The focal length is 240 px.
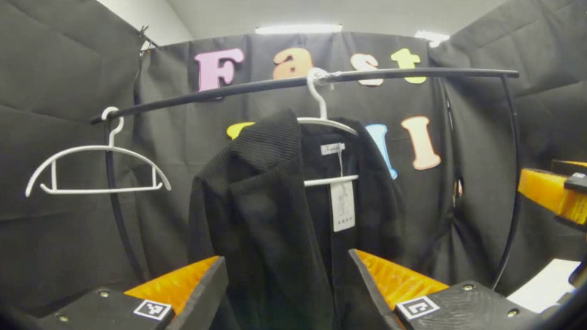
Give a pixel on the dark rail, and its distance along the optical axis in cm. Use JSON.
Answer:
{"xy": [299, 83], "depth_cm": 38.2}

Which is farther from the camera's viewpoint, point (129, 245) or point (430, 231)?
point (430, 231)

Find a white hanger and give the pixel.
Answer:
[322, 106]

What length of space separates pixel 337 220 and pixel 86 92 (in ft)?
3.592

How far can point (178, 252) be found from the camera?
90.2cm

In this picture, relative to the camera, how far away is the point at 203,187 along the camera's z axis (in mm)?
238

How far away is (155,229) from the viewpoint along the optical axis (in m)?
0.908

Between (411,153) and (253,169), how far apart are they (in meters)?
0.944

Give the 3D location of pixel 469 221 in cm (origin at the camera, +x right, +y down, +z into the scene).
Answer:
(84.7, 34.0, 87.5)

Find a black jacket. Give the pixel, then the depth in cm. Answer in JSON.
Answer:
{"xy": [285, 239], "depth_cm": 26.6}

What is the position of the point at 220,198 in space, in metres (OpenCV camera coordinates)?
(-0.078, 0.043, 0.245)

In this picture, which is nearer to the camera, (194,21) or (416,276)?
(416,276)

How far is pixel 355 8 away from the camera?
206.3 centimetres

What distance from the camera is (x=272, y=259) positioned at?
264 mm

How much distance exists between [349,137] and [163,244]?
38.16 inches

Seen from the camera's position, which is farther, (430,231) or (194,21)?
(194,21)

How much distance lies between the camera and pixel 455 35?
1047 mm

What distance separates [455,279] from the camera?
2.930ft

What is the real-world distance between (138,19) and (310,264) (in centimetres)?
218.9

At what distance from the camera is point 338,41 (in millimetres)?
1146
